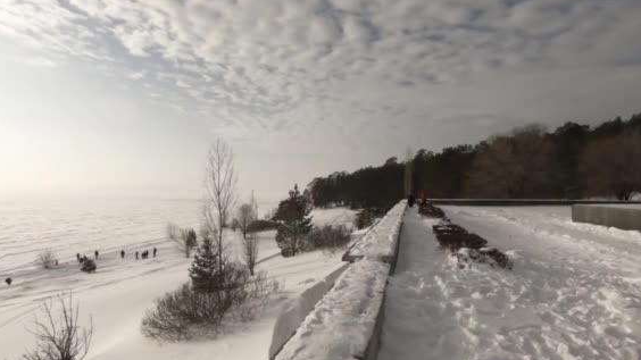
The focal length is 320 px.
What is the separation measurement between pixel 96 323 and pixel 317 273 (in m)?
9.84

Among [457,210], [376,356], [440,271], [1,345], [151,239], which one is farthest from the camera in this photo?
[151,239]

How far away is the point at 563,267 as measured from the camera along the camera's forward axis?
5.73 meters

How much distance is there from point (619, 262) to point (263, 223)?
59394mm

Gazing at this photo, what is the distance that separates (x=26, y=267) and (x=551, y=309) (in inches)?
2101

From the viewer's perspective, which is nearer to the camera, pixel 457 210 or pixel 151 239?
pixel 457 210

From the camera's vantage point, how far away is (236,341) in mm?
6227

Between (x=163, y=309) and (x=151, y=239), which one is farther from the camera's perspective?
(x=151, y=239)

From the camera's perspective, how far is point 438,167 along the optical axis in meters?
53.5

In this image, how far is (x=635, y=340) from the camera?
2.96 meters

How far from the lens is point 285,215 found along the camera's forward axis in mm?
35340

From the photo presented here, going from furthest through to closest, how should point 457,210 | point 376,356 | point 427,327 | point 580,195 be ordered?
1. point 580,195
2. point 457,210
3. point 427,327
4. point 376,356

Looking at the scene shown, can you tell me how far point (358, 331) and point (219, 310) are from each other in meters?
6.31

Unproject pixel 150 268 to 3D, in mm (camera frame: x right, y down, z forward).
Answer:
(-18340, 9618, 34399)

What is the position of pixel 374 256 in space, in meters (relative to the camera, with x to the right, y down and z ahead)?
(0.96, 1.36, 5.60)

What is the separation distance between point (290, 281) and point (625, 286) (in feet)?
31.3

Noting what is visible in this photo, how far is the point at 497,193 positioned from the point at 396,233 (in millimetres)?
31222

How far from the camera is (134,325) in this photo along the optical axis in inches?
434

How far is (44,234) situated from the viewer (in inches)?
2523

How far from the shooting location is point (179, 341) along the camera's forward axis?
24.5 ft

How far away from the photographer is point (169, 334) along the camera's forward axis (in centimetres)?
763

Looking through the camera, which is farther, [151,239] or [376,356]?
[151,239]

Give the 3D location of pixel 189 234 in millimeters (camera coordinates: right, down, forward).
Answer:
(-19296, 8083, 46870)
